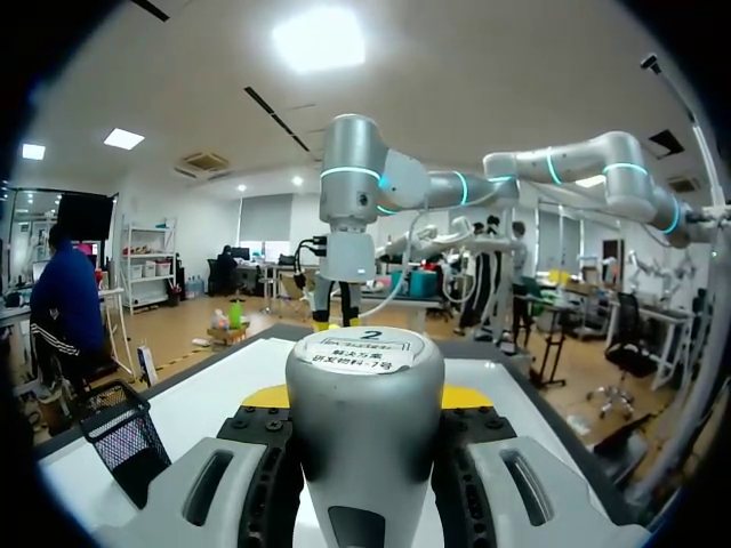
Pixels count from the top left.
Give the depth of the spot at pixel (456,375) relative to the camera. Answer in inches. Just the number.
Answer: 17.4
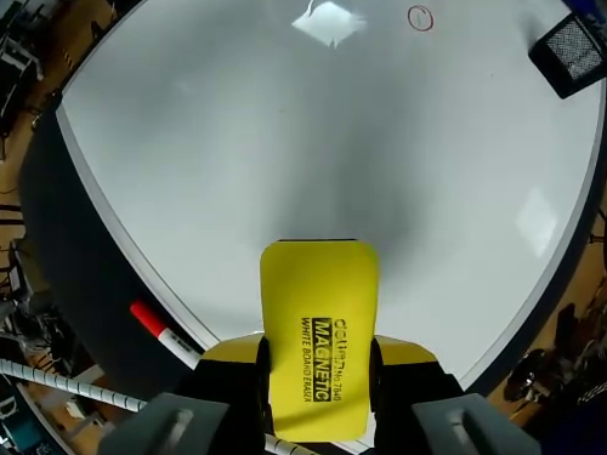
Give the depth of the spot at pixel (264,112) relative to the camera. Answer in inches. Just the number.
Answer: 7.0
